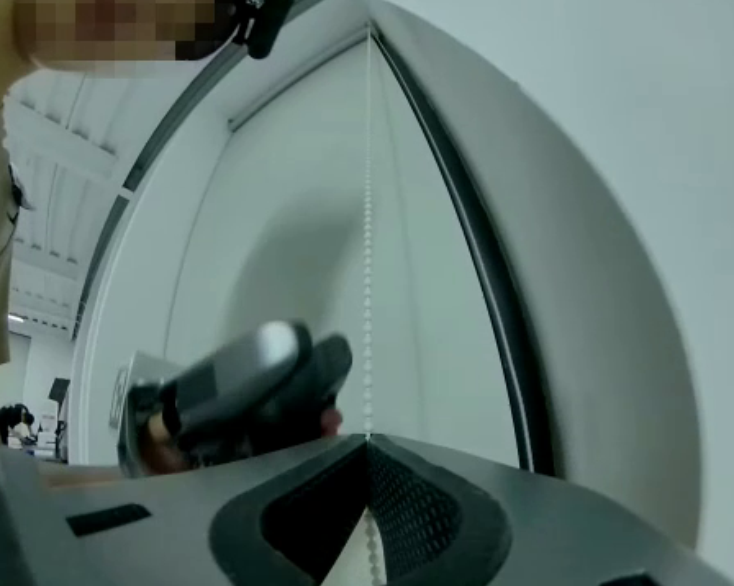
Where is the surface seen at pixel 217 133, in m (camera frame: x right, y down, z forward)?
(-0.697, -0.755, 0.964)

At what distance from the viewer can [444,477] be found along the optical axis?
6.3 cm

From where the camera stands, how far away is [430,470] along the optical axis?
0.225ft

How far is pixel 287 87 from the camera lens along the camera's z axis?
0.906 metres

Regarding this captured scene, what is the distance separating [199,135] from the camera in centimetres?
87.1

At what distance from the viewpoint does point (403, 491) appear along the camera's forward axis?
0.072 meters

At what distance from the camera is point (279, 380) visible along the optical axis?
0.098 m

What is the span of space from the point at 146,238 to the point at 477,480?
0.914 metres

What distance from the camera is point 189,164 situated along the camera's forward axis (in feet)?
2.625

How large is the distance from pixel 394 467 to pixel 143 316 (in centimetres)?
77.4

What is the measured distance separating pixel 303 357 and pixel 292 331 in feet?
0.040

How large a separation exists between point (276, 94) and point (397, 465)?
1.370 meters

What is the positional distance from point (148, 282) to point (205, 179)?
19.97 inches

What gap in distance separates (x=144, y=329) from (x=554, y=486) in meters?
0.816

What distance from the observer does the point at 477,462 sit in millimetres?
72

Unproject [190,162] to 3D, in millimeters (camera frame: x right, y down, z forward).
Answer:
(-688, -520, 808)

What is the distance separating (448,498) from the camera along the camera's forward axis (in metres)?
0.054

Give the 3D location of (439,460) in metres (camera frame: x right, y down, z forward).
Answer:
(0.026, 0.059, 0.075)
